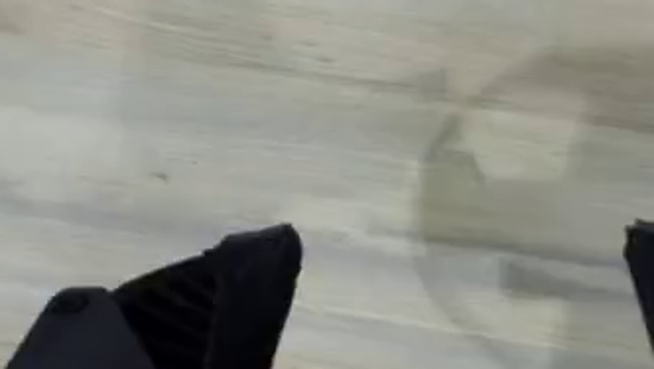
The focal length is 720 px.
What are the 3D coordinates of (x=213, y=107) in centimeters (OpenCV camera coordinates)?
(-6.9, -4.8, 47.3)

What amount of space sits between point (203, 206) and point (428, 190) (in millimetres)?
144

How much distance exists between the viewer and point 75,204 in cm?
50.1

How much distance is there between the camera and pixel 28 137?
50.2cm

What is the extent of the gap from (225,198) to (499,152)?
17.7cm

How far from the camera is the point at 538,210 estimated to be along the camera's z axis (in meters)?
0.44

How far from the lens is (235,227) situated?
0.48 meters

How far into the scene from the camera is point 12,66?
498 millimetres

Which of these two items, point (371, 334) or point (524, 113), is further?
point (371, 334)

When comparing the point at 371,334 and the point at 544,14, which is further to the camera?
the point at 371,334

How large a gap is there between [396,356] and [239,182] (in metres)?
0.15

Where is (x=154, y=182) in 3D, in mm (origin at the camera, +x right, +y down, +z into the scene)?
(-107, -1, 488)

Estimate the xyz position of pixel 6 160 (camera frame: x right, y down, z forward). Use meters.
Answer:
(-0.201, -0.015, 0.507)

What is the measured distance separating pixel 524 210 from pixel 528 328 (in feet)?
0.25

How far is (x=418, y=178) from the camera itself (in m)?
0.45

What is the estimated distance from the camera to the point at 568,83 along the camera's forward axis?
0.42 m

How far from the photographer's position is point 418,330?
46.2 centimetres

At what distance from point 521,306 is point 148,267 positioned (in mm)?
242

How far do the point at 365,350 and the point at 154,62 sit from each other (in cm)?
22.6

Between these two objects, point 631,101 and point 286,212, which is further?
point 286,212

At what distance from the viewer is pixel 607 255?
0.43 meters
